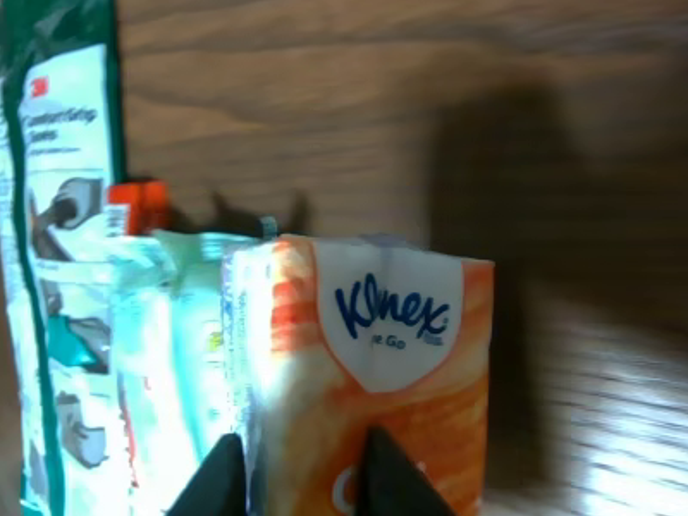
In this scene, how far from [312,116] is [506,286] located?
2.71 inches

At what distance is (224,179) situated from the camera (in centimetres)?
17.9

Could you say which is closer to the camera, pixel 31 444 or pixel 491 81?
pixel 491 81

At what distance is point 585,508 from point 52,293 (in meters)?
0.21

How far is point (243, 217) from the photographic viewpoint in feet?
0.58

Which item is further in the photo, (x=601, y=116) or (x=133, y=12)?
(x=133, y=12)

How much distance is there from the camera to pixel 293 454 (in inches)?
3.12

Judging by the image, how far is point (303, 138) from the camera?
156mm

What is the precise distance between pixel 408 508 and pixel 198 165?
0.479ft

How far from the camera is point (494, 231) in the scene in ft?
0.41

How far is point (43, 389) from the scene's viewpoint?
0.873ft

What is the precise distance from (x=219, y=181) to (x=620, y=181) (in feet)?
0.39

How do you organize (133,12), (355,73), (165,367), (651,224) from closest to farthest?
1. (651,224)
2. (355,73)
3. (165,367)
4. (133,12)

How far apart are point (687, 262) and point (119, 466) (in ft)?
0.71

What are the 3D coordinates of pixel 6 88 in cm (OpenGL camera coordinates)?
(-16.0, 8.0, -25.1)

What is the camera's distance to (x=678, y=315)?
10.5cm

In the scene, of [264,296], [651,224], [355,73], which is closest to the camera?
[264,296]

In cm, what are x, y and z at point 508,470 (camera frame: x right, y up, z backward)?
(3.7, -4.8, -12.9)

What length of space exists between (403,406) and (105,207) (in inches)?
6.60

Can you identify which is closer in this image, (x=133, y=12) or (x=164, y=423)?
(x=164, y=423)

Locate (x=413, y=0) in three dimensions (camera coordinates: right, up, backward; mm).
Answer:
(15, 58, -130)

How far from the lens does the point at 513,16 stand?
116mm

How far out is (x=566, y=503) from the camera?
122 mm
